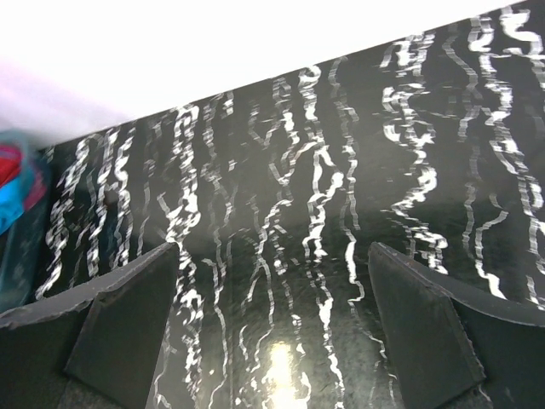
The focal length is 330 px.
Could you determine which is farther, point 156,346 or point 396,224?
point 396,224

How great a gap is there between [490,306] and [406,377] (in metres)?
0.044

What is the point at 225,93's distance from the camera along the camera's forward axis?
0.536m

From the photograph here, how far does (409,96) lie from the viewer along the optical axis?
421mm

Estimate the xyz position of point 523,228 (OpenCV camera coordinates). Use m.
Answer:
(0.255, 0.021, 0.339)

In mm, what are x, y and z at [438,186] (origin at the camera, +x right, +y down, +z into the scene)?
(187, -25, 380)

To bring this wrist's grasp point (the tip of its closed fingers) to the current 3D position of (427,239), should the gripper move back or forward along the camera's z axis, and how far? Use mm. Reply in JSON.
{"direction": "forward", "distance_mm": 221}

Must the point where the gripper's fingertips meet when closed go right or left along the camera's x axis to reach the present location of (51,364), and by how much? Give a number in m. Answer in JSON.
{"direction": "left", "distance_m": 0.043}

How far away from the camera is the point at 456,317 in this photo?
0.078 m

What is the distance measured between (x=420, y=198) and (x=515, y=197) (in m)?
0.094

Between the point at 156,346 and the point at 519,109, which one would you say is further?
the point at 519,109

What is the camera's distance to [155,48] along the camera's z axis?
442 mm

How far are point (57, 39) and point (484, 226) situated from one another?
55.3cm

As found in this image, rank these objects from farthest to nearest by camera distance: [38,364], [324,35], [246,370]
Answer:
[324,35] → [246,370] → [38,364]

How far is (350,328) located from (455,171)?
8.44 inches

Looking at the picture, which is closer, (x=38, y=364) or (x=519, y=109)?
(x=38, y=364)

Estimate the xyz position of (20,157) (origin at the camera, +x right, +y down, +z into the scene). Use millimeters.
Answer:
(-440, -88, 568)

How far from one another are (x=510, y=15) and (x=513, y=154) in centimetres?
18.0

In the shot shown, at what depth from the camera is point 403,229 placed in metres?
0.383

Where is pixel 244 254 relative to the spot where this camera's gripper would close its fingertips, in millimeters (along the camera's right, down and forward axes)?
(-40, 43, 300)

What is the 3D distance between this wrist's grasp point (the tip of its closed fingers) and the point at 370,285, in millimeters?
265

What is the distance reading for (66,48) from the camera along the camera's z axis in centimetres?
43.2

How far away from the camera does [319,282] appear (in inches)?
15.85

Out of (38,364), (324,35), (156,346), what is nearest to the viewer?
(38,364)

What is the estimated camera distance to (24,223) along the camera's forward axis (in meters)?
0.569

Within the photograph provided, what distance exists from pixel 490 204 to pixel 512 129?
0.091 metres

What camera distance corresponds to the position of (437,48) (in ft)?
1.387
